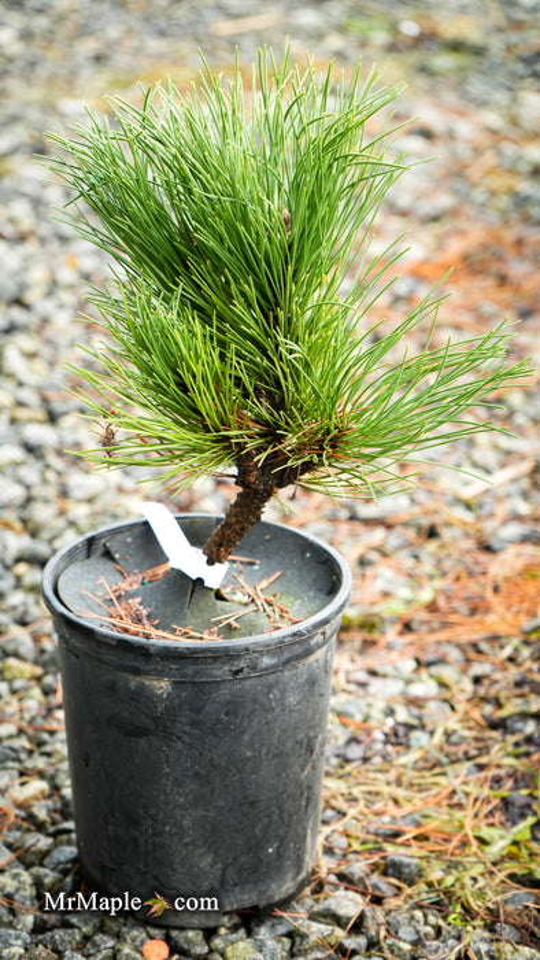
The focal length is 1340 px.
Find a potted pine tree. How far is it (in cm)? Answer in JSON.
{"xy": [263, 420], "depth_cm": 68.8}
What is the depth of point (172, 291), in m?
0.696
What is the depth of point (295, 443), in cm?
67.7
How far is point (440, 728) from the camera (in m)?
0.972
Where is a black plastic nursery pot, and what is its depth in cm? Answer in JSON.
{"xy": [195, 724], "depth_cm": 69.8}
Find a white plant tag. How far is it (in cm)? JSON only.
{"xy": [181, 546], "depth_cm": 74.9}
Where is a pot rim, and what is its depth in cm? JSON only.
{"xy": [181, 642], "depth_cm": 67.3}
